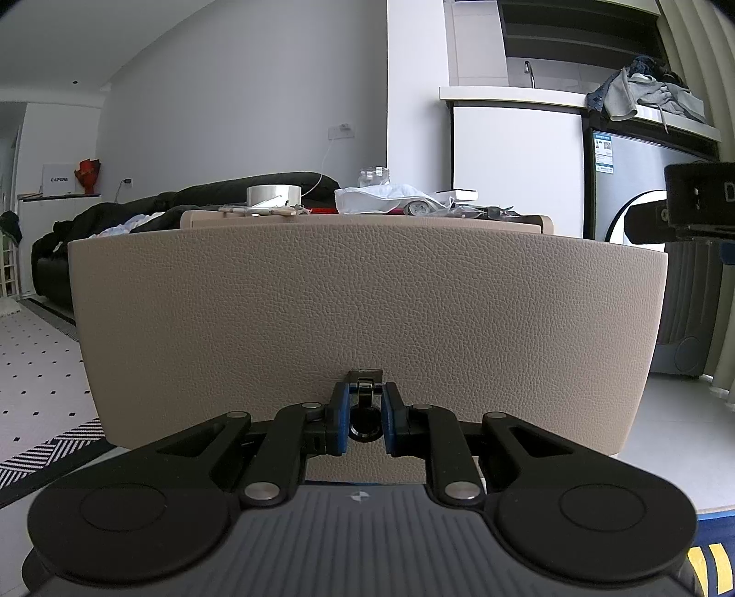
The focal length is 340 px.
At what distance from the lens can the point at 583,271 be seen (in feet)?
0.516

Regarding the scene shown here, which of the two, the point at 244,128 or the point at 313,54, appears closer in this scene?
the point at 313,54

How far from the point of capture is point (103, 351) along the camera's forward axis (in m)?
0.176

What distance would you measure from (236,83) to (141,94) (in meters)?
1.511

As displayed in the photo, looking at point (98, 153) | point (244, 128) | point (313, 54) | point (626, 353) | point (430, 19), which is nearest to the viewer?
point (626, 353)

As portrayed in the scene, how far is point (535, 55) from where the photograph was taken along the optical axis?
4.121ft

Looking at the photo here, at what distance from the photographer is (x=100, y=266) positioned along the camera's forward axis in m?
0.163

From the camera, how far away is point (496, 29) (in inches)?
45.38

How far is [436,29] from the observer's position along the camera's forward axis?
1.060m

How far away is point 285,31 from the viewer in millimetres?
1746

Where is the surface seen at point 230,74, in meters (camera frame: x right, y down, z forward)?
(-0.991, -1.740, 1.990)

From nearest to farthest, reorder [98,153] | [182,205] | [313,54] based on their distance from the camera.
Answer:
[182,205] → [313,54] → [98,153]

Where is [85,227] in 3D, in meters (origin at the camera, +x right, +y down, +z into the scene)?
(-1.804, -0.521, 1.647)

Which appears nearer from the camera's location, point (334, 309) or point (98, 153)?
point (334, 309)

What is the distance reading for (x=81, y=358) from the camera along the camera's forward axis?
973 mm

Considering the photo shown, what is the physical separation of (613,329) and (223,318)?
21.8 cm

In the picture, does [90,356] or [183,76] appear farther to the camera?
[183,76]

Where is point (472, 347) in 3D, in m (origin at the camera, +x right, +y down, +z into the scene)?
(0.055, 0.020, 0.167)

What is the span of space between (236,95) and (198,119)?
43.6 centimetres

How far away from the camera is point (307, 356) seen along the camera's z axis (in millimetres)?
170

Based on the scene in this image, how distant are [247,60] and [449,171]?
1875 millimetres

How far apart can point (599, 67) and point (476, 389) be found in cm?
205.4

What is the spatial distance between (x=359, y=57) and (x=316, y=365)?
211.1 centimetres
